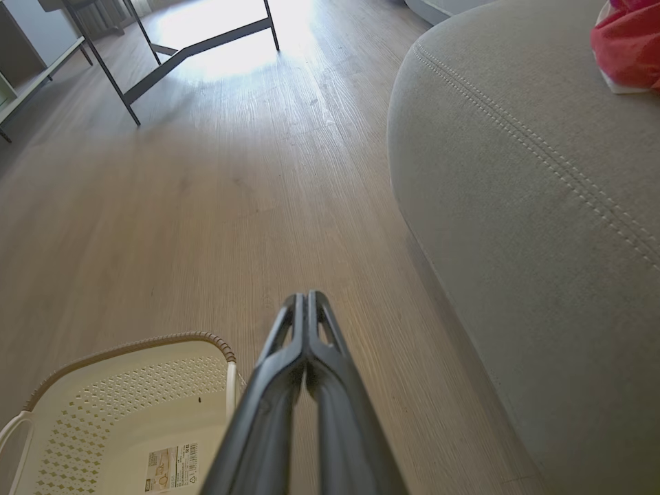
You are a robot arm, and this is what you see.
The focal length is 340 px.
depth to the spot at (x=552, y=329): 23.9 centimeters
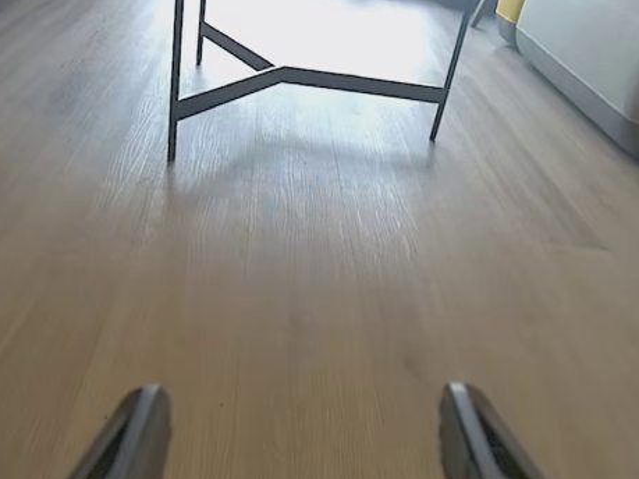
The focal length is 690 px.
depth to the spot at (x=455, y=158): 162.4 centimeters
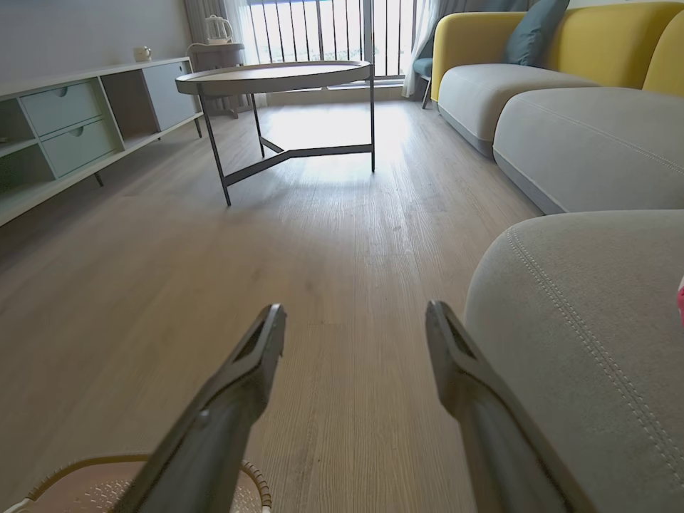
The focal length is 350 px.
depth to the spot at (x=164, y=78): 198.4 centimeters
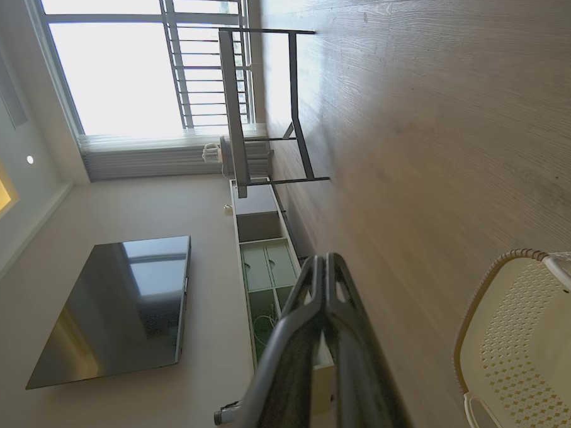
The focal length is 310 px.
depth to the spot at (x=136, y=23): 307.4 centimeters
